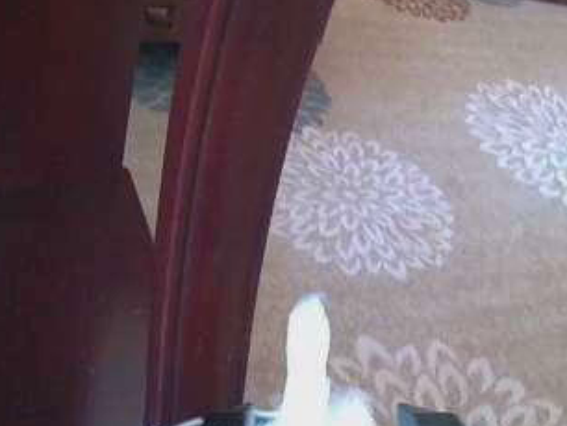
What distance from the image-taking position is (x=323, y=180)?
106.1 cm

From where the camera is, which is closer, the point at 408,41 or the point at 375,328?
the point at 375,328

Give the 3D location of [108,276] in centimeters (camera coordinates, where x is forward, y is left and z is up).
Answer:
(74.9, 18.0, -6.7)

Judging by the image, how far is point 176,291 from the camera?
0.470m

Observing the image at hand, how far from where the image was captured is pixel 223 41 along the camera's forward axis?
372mm

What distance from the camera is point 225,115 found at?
0.404 m

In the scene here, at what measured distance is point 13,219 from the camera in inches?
30.34

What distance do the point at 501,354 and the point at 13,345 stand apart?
0.567m

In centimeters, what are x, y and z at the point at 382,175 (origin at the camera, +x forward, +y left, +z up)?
(110.6, -15.1, 5.7)

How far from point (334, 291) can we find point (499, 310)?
229 millimetres

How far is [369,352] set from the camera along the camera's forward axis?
832 mm

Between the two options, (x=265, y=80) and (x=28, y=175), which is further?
(x=28, y=175)

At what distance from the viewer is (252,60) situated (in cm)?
38.6

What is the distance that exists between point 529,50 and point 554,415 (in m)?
1.015

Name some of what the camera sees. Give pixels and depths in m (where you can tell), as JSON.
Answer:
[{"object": "crumpled white tissue", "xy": [306, 413]}, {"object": "curved dark leg", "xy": [239, 93], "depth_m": 0.398}]

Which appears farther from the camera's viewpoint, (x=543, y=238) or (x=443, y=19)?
(x=443, y=19)

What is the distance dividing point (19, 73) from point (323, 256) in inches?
16.63

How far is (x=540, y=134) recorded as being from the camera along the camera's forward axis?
1337mm
